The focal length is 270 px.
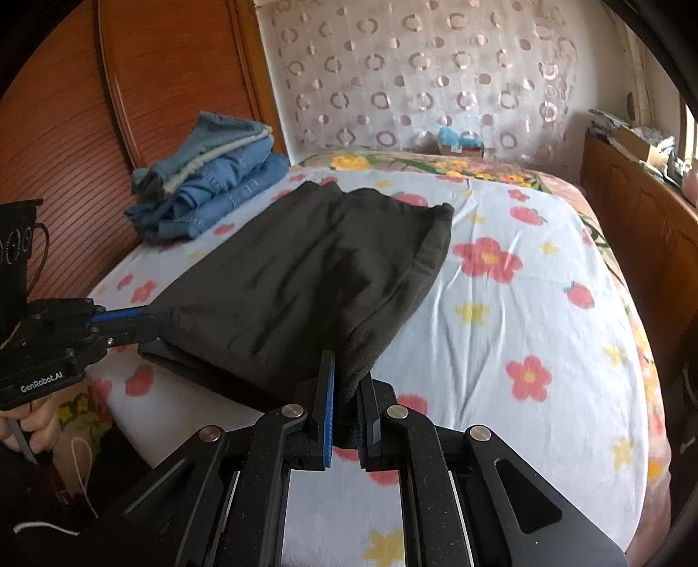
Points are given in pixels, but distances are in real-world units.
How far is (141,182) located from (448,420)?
0.464 m

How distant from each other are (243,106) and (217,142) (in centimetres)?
96.5

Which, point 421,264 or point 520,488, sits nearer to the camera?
point 520,488

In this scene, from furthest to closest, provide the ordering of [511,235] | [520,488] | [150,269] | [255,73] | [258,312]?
[255,73] → [150,269] → [511,235] → [258,312] → [520,488]

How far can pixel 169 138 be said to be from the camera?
713 mm

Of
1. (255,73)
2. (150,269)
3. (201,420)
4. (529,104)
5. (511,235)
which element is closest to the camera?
(201,420)

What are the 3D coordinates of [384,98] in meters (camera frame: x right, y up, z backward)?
(0.312, 1.391, -1.590)

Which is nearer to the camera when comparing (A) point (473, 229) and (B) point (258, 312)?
(B) point (258, 312)

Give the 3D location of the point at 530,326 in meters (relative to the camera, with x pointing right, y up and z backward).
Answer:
(0.139, -0.027, -0.161)

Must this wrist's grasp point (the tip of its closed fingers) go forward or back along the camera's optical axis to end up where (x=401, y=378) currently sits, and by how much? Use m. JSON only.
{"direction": "forward", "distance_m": 0.026}

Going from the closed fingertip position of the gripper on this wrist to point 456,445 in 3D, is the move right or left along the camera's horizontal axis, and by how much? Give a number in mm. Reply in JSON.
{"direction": "right", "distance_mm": 34}

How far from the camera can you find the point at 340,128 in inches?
74.05

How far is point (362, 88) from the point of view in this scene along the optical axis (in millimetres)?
1578

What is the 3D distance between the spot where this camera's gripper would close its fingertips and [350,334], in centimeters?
3.1

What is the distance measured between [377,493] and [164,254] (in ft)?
1.274

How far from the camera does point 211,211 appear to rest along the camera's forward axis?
13.57 inches

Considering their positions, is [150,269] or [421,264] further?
[150,269]

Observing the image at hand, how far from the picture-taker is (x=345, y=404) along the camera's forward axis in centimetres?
10.5

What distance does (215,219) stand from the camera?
13.90 inches

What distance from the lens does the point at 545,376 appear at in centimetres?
13.1

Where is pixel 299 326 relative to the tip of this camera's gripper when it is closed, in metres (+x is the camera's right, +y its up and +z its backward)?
(-0.030, 0.011, -0.053)

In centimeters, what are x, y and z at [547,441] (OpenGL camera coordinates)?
(11.9, -8.8, -10.2)

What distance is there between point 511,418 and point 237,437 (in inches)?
5.64

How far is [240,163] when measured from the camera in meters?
0.359

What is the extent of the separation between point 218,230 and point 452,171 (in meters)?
1.078

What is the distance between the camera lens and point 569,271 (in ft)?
0.624

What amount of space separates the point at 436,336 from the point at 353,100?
2090 mm
